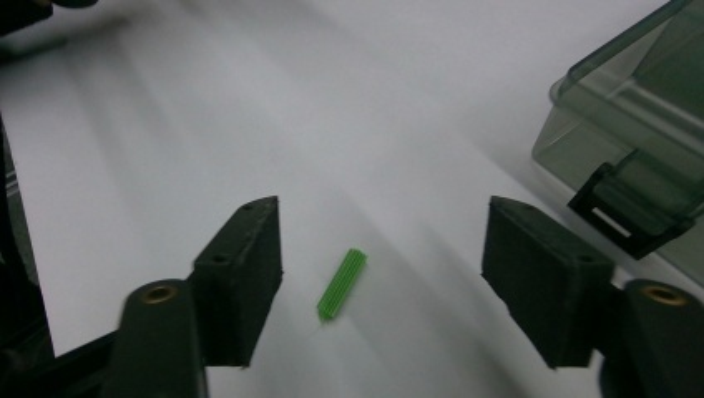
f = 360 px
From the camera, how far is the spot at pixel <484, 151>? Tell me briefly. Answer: Approximately 14.6 cm.
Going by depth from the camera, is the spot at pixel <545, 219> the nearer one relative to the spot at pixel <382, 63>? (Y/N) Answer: Y
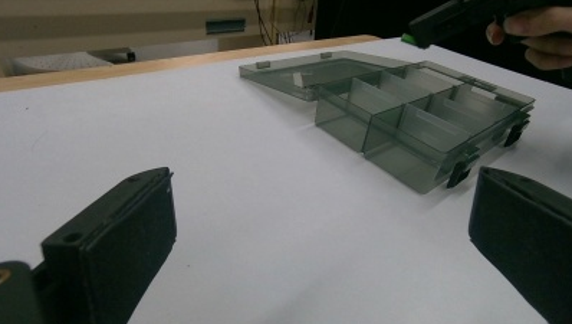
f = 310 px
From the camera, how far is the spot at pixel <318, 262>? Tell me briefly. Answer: Approximately 18.2 cm.
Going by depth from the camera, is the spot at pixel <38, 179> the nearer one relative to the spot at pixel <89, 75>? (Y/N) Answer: Y
